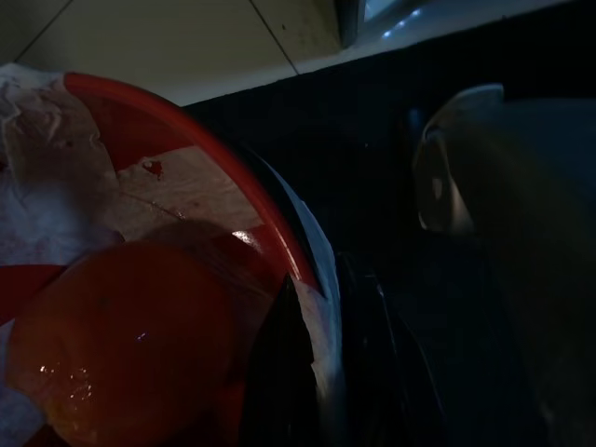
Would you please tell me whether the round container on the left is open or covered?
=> It is open at the top.
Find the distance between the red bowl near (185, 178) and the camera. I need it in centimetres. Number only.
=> 11.5
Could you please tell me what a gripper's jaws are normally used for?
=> Grasping and holding objects.
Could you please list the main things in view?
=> A round red container with pale, crumpled sheets and a shiny, rounded red-orange item inside, a dark surface, pale tiles and parts of a gripper.
